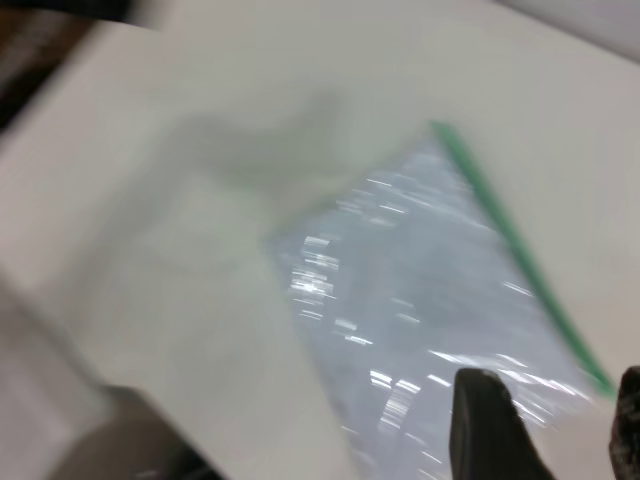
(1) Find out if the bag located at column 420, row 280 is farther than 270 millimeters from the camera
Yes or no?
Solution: Yes.
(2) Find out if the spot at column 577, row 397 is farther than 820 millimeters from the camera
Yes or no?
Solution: No.
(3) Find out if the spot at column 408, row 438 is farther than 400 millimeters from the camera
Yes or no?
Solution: Yes.
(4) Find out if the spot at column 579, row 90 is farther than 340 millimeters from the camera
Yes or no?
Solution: Yes.
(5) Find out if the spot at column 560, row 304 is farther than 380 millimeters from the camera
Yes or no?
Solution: Yes.
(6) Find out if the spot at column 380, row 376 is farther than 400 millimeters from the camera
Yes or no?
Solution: Yes.
